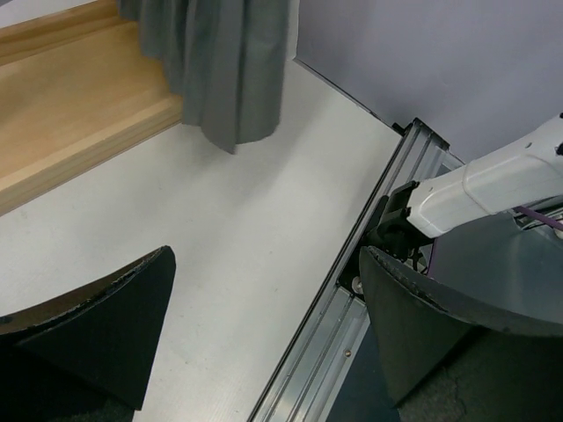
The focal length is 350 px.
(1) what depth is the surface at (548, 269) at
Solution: 0.69 m
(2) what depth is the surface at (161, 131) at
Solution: 0.56 m
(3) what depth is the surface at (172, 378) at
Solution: 0.44 m
